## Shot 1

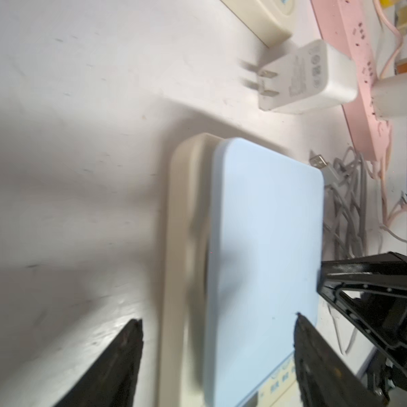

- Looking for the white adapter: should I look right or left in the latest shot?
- Right
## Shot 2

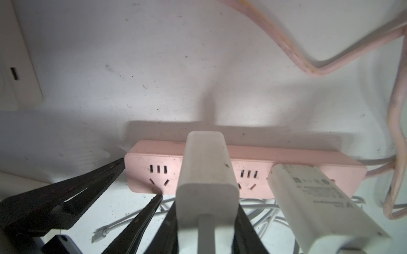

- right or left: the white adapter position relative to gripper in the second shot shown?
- Right
